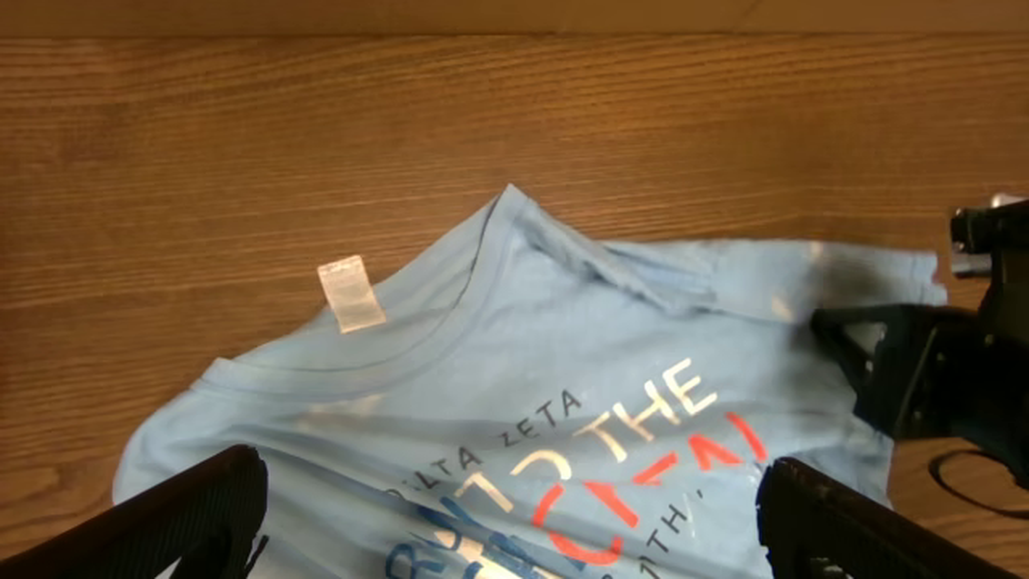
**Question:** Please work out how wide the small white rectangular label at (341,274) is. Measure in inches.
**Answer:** 1.1 inches.

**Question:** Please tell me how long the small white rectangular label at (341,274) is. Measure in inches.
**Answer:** 1.7 inches.

